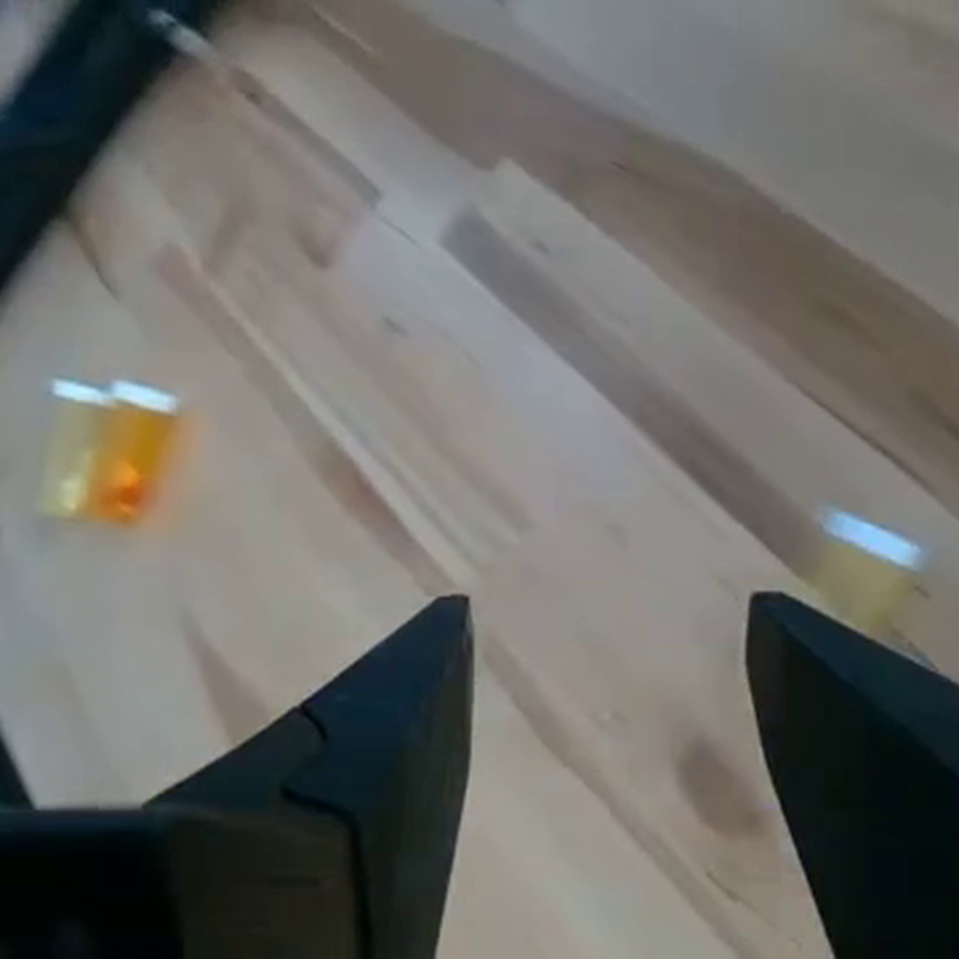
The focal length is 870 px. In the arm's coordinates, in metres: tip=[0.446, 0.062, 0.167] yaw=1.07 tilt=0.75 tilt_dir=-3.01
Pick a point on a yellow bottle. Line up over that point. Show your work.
Yellow bottle: at (864, 566)
Where the gripper would land: (855, 657)
Offset right in the image ≈ 0.005 m
Offset up in the image ≈ 0.026 m
Image right, in the arm's axes = (cos(yaw), sin(yaw)) = (cos(1.07), sin(1.07)) = (0.480, 0.877)
Image up, in the arm's axes = (-sin(yaw), cos(yaw)) = (-0.877, 0.480)
Move = offset right · image right + offset up · image up = 0.005 · (0.480, 0.877) + 0.026 · (-0.877, 0.480) = (-0.020, 0.017) m
Goal = tip + move = (0.446, 0.062) + (-0.020, 0.017) = (0.426, 0.079) m
Length of the move = √((-0.020)² + 0.017²) = 0.026 m
Lined up to begin with (within 0.02 m)? 0.026 ≥ 0.02, so no
